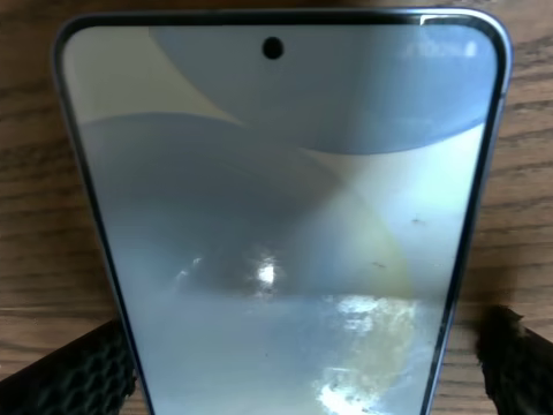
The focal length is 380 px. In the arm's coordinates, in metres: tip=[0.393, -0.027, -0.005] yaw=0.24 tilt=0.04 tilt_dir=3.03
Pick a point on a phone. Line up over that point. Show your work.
Phone: pixel (285, 128)
Going straight down, the gripper lands at: (293, 340)
Offset right in the image ≈ -0.002 m
Offset up in the image ≈ 0.056 m
Image right, in the arm's axes = (cos(yaw), sin(yaw)) = (cos(0.24), sin(0.24)) = (0.971, 0.238)
Image up, in the arm's axes = (-sin(yaw), cos(yaw)) = (-0.238, 0.971)
Move = offset right * image right + offset up * image up = -0.002 * (0.971, 0.238) + 0.056 * (-0.238, 0.971) = (-0.015, 0.054) m
Target = tip + move = (0.393, -0.027) + (-0.015, 0.054) = (0.378, 0.027) m
Length of the move = sqrt((-0.015)^2 + 0.054^2) = 0.056 m
Already lined up (within 0.02 m)? 0.056 >= 0.02, so no
